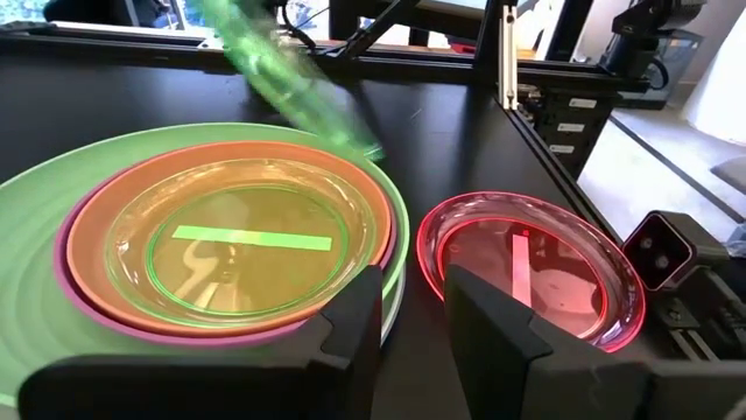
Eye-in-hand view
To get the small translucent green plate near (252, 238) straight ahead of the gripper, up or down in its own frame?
down
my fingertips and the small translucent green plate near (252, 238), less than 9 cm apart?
no
